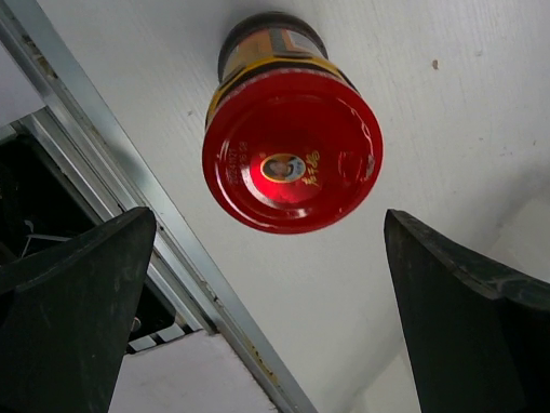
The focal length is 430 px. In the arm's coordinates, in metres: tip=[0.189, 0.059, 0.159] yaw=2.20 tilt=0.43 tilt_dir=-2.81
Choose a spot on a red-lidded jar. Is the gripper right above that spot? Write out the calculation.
Red-lidded jar: at (292, 154)
Spot straight below the gripper: (265, 203)
Offset right in the picture ≈ 0.010 m
Offset up in the picture ≈ 0.019 m
Picture right, in the arm's axes = (cos(yaw), sin(yaw)) = (cos(2.20), sin(2.20)) = (-0.589, 0.808)
Picture up, in the arm's axes = (-sin(yaw), cos(yaw)) = (-0.808, -0.589)
Move = offset right * picture right + offset up * picture up = 0.010 * (-0.589, 0.808) + 0.019 * (-0.808, -0.589) = (-0.021, -0.003) m
Target = tip + move = (0.189, 0.059) + (-0.021, -0.003) = (0.168, 0.056) m
Distance to move = sqrt((-0.021)^2 + (-0.003)^2) = 0.021 m
Lined up (within 0.02 m)? 0.021 >= 0.02, so no
